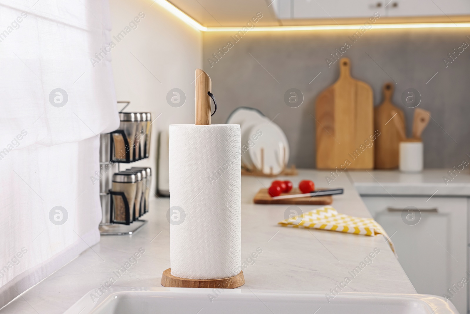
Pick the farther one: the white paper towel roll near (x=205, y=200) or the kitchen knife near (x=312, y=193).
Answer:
Probably the kitchen knife.
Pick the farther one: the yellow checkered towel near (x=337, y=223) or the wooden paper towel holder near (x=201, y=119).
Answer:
Probably the yellow checkered towel.
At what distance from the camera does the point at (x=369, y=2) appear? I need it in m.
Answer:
Depth: 2.152 m.
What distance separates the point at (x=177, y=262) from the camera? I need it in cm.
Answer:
Its depth is about 111.1 cm.
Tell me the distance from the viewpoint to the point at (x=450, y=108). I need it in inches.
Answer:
About 93.1 in from the camera.
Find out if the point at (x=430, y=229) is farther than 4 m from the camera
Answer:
no
